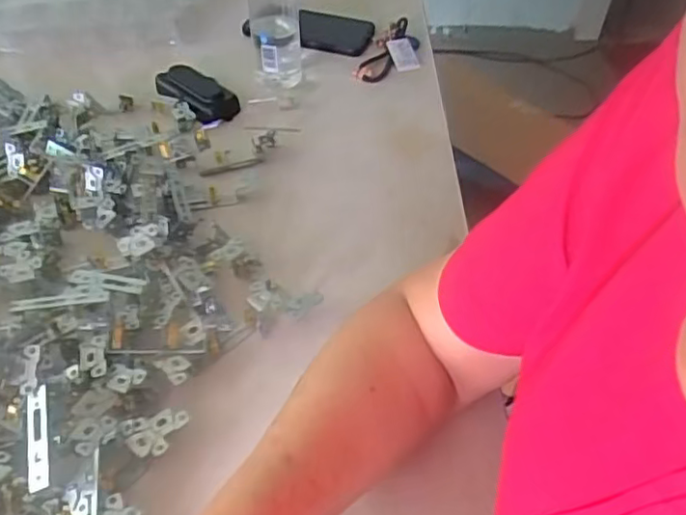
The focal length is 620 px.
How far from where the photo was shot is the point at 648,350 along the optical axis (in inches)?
10.17

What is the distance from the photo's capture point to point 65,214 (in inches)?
22.79

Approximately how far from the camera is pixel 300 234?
58.7 cm

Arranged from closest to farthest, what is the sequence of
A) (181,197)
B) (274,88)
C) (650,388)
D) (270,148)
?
(650,388) → (181,197) → (270,148) → (274,88)

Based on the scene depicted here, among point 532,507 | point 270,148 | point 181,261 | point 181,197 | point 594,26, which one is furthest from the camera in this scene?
point 594,26

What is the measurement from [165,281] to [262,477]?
9.48 inches

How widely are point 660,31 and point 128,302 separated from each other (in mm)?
2264

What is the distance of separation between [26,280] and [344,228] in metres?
0.282

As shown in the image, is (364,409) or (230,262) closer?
(364,409)

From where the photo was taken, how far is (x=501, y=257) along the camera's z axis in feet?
1.138

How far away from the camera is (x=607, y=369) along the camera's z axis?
0.270 metres

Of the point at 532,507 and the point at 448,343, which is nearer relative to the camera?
the point at 532,507

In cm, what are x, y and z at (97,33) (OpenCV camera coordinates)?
(-30.9, -28.3, 78.1)

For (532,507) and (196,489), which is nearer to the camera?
(532,507)

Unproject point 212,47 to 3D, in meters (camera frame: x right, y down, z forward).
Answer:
(-0.180, -0.290, 0.854)

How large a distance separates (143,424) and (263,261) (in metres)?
0.181

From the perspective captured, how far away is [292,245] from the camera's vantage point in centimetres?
57.5

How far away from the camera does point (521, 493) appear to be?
29.5cm

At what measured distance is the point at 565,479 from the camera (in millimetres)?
274

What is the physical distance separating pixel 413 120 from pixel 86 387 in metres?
0.449

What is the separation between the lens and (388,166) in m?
0.662

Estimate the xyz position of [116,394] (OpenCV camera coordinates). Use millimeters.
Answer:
(-160, 97, 435)

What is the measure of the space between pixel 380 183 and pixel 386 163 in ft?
0.111
